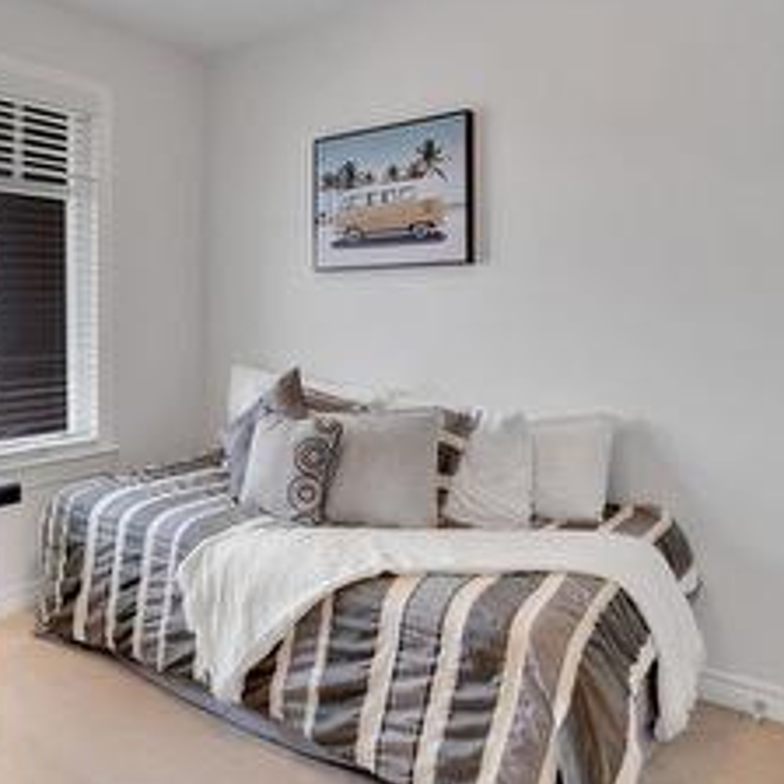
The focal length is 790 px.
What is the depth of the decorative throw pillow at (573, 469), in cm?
247.6
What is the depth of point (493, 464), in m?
2.47
